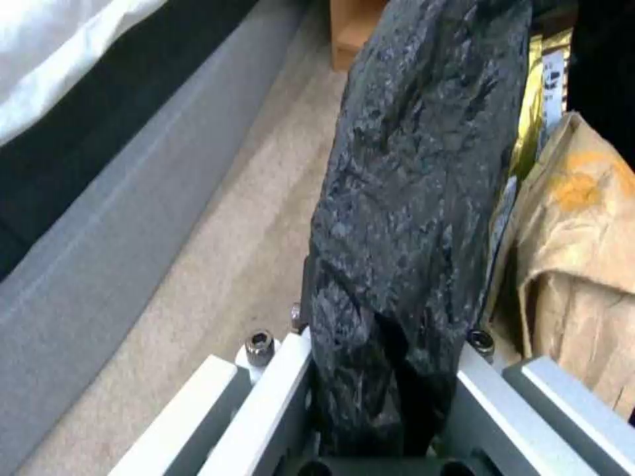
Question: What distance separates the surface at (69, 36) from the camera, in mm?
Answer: 354 millimeters

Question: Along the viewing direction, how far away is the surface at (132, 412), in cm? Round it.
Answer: 50 centimeters

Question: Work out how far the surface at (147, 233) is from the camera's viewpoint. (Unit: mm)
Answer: 549 millimeters

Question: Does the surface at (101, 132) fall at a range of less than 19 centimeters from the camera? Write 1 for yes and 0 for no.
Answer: 0

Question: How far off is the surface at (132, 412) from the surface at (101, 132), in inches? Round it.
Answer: 13 inches

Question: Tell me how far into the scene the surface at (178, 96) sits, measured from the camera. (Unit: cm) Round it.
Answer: 56 centimeters

